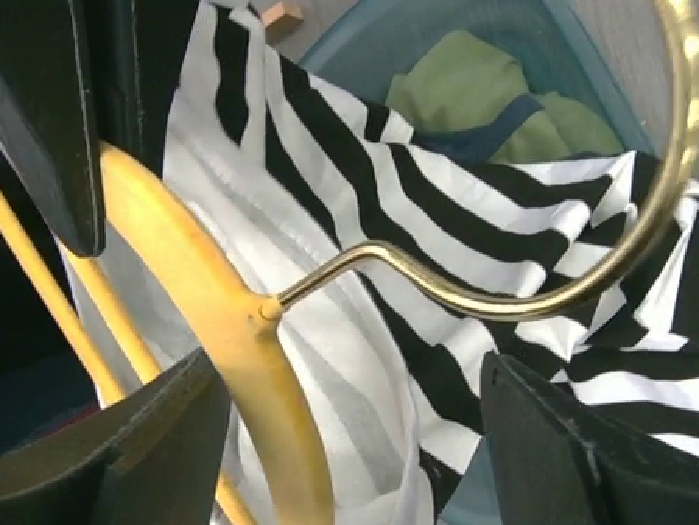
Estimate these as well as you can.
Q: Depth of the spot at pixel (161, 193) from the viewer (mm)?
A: Roughly 126 mm.
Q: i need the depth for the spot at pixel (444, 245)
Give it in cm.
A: Somewhere near 30.4 cm.
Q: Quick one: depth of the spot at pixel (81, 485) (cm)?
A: It's roughly 7.1 cm from the lens.
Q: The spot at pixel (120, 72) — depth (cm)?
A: Maybe 12.5 cm.
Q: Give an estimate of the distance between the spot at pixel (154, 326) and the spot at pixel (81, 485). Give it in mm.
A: About 116 mm, straight-line.
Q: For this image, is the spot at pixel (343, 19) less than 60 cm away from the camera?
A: yes
